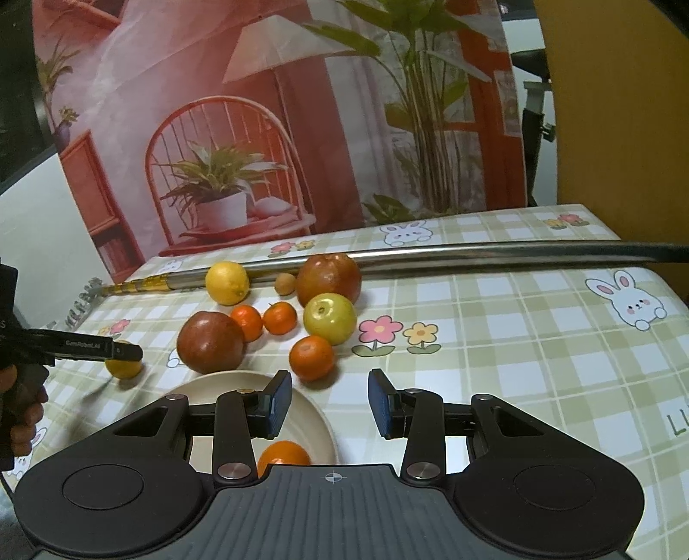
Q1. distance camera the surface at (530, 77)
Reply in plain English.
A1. The surface at (530, 77) appears at a camera distance of 23.2 in.

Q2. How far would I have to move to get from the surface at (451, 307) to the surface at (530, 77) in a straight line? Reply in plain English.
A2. A string stretched from the surface at (451, 307) to the surface at (530, 77) would measure 31.7 in.

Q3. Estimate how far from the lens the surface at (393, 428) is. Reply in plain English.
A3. From the viewpoint of this photo, the surface at (393, 428) is 3.8 in away.

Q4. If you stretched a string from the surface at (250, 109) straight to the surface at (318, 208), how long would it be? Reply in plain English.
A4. distance from the surface at (250, 109) to the surface at (318, 208) is roughly 10.8 in

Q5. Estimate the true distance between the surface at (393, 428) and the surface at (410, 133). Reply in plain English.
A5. The surface at (410, 133) lies at a distance from the surface at (393, 428) of about 24.9 in.

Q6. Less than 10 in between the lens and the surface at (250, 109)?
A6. no

